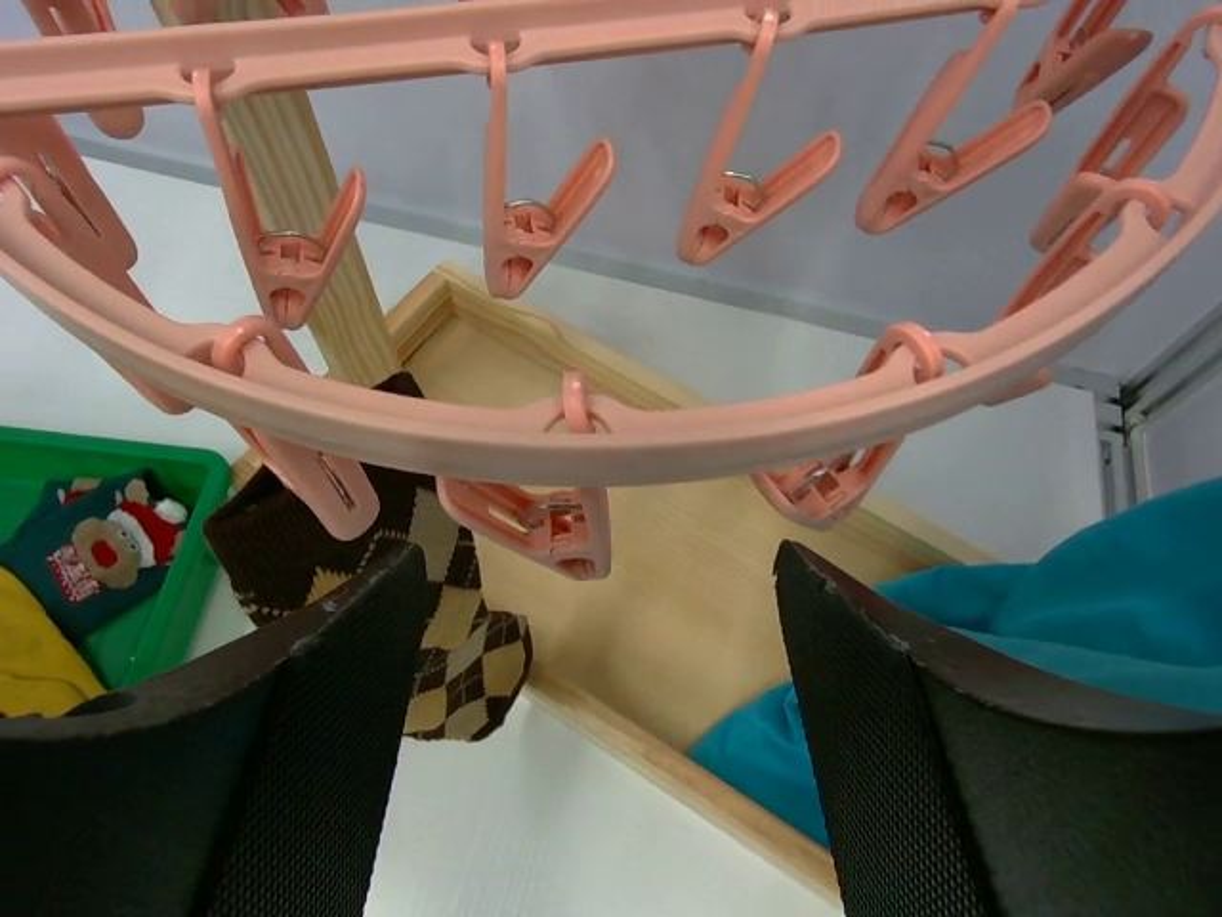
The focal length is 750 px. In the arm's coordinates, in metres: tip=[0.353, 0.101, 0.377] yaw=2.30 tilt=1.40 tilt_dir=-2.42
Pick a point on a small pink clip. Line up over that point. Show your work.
Small pink clip: at (732, 205)
Spot straight below the gripper: (598, 564)
Error right in the image ≈ 0.040 m
Error up in the image ≈ 0.113 m
Image right, in the arm's axes = (cos(yaw), sin(yaw)) = (cos(2.30), sin(2.30)) = (-0.666, 0.746)
Image up, in the arm's axes = (-sin(yaw), cos(yaw)) = (-0.746, -0.666)
Move = error right * image right + error up * image up = 0.040 * (-0.666, 0.746) + 0.113 * (-0.746, -0.666) = (-0.111, -0.045) m
Goal = tip + move = (0.353, 0.101) + (-0.111, -0.045) = (0.242, 0.056) m
Distance to move = sqrt((-0.111)^2 + (-0.045)^2) = 0.120 m
Lined up to begin with (within 0.02 m)? 0.120 >= 0.02, so no
